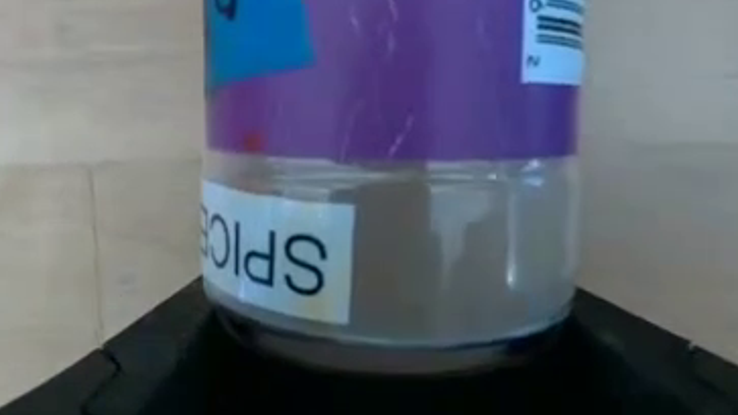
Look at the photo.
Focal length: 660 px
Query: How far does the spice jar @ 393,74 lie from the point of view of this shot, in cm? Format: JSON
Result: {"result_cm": 6.8}
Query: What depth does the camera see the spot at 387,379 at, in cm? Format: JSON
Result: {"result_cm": 7.1}
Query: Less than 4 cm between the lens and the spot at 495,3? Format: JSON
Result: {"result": false}
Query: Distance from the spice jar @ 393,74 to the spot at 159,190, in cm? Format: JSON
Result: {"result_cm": 6.1}
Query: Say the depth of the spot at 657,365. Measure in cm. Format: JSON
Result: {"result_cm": 7.4}
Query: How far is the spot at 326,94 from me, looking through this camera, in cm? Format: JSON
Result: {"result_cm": 6.9}
